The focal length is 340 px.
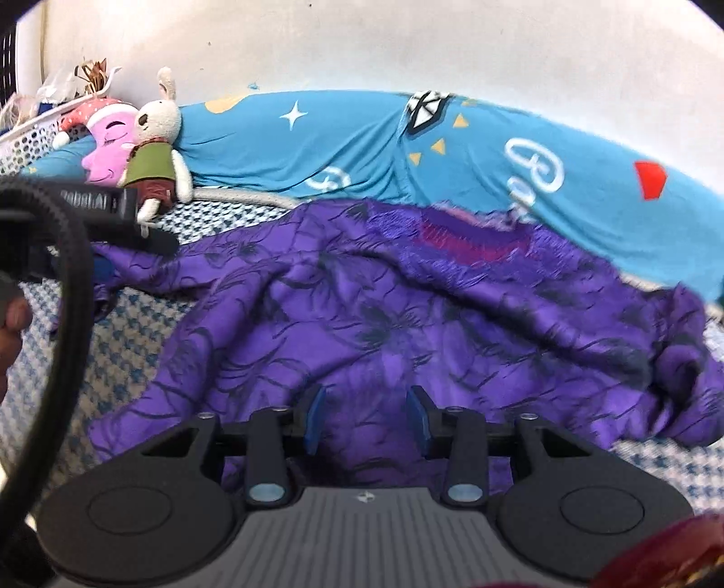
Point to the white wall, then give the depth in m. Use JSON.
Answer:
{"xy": [407, 50], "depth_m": 0.419}

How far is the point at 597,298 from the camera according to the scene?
27.4 centimetres

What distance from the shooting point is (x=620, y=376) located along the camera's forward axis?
0.21 meters

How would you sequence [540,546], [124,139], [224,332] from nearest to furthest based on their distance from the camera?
1. [540,546]
2. [224,332]
3. [124,139]

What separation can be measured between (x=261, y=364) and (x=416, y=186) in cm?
33.9

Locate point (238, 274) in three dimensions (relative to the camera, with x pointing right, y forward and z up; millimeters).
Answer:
(-94, 239, 30)

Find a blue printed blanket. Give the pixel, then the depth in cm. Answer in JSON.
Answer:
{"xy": [362, 140], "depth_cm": 43.9}

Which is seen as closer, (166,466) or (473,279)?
(166,466)

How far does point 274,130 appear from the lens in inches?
18.98

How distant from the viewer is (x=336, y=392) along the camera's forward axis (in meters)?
0.20

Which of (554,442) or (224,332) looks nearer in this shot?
(554,442)

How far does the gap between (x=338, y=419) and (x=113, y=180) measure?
25.49 inches

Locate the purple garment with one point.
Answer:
(385, 317)

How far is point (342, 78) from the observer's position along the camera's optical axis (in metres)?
0.49

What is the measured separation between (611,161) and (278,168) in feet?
1.66

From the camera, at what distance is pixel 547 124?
0.35m

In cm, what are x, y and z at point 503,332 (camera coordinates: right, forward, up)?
(12.2, 27.9, -1.6)

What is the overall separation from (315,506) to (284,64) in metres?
0.69

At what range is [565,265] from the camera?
13.85 inches

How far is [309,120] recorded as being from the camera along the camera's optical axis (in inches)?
18.06
